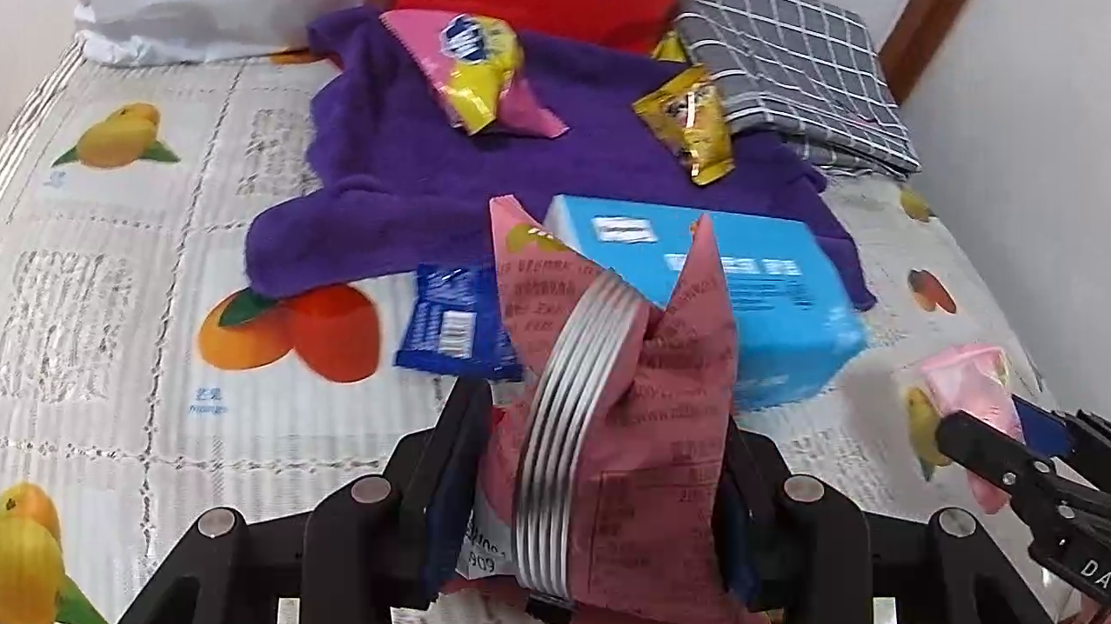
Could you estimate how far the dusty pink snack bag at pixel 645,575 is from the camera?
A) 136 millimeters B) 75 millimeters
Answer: B
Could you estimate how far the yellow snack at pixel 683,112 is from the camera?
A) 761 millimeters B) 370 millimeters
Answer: B
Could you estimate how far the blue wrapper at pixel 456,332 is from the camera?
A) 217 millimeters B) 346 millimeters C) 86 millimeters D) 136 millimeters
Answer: A
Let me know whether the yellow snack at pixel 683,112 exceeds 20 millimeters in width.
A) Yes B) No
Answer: A
